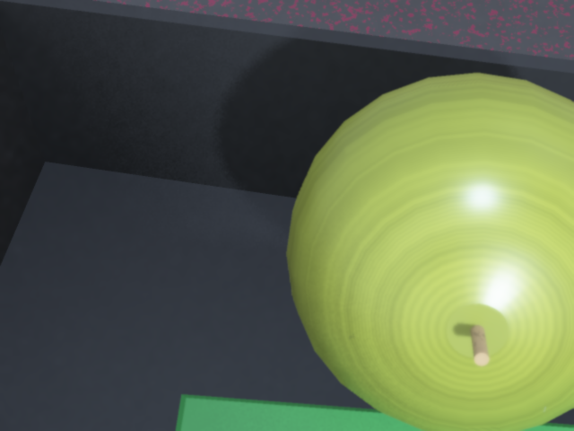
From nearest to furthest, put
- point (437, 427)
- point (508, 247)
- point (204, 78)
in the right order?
point (508, 247), point (437, 427), point (204, 78)

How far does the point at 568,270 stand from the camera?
6.60 inches

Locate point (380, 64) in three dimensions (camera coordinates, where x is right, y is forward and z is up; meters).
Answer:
(0.026, 0.258, 0.041)

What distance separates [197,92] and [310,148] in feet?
0.13

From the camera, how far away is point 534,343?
17.1 cm

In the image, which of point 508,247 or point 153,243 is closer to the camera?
point 508,247

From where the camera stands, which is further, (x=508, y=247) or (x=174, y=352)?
(x=174, y=352)

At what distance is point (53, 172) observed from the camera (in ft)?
1.05

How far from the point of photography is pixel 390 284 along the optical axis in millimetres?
172

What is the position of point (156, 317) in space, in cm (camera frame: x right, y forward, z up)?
(-4.0, 28.8, -3.1)

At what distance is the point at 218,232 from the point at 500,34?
127.5cm

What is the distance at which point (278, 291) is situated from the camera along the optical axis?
29.3 centimetres

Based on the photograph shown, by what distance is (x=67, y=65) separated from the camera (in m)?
0.28

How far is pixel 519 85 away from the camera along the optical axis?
0.19 meters

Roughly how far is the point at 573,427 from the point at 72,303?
6.14 inches

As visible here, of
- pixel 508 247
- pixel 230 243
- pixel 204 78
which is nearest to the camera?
pixel 508 247

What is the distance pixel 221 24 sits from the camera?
0.26m

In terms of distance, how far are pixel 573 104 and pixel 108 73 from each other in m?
0.14

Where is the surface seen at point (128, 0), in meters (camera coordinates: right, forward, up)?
(-0.259, 1.544, 0.351)

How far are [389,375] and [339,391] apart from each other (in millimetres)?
95

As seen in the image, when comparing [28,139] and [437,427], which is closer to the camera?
[437,427]

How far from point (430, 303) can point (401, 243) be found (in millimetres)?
12

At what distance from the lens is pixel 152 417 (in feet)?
0.88
